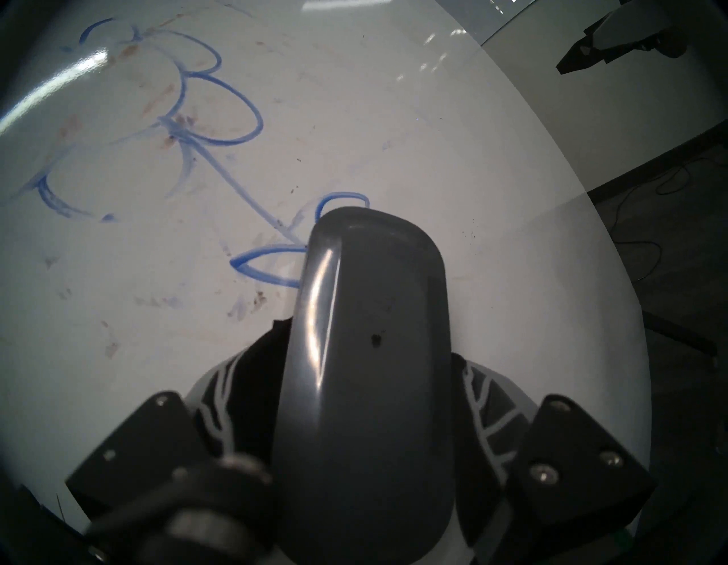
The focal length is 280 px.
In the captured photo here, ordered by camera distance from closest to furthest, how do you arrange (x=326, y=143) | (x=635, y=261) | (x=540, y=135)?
(x=326, y=143) → (x=540, y=135) → (x=635, y=261)

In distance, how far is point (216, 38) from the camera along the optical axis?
13.2 centimetres

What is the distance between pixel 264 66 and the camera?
14.5cm

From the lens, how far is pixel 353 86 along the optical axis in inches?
7.35

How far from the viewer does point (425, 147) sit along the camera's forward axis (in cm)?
21.4

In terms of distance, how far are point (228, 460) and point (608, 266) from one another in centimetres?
67.6

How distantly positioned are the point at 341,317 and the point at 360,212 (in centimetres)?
4.8

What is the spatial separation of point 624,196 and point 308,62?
214.9 centimetres

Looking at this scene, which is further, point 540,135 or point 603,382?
point 540,135

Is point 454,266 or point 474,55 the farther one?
point 474,55

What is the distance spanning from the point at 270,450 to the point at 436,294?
0.079 metres

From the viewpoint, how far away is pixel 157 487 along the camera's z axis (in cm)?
4.2

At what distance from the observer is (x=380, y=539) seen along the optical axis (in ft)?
0.220

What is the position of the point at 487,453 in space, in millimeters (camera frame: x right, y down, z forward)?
(30, 42, 62)

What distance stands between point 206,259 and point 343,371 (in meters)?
0.066

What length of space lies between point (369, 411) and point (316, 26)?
0.268 metres

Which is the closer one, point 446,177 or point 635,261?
point 446,177

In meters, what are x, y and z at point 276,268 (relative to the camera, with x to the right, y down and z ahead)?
(-0.036, -0.005, 0.114)

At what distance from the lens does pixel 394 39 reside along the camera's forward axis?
259mm

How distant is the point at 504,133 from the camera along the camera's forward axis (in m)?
0.348

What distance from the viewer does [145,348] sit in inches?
3.13

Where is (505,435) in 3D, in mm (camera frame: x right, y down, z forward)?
(38, 41, 68)

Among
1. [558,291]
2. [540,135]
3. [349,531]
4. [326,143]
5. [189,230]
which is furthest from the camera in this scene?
[540,135]
